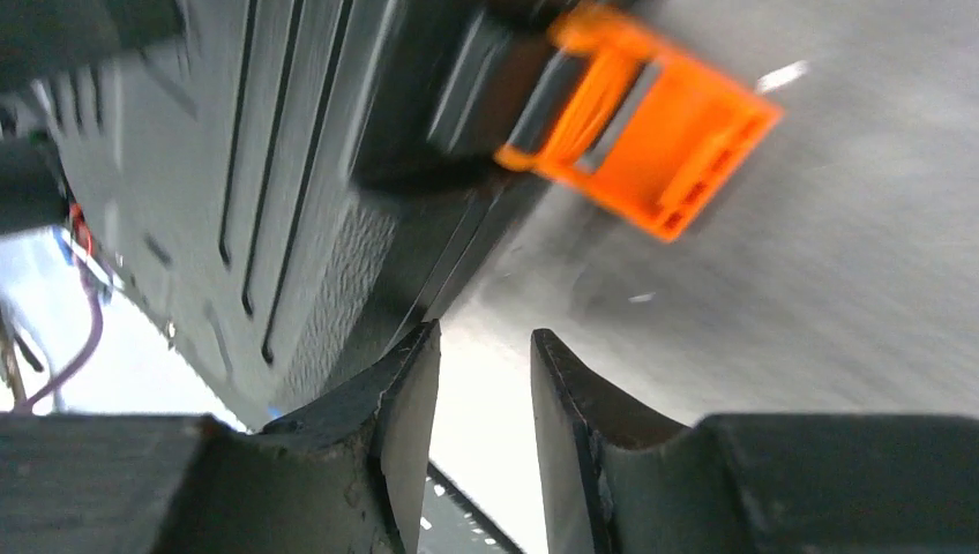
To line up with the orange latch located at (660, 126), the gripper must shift right.
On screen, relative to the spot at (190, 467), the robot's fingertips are higher.
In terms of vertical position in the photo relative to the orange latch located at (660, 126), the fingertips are further down.
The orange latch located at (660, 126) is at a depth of 4 in.
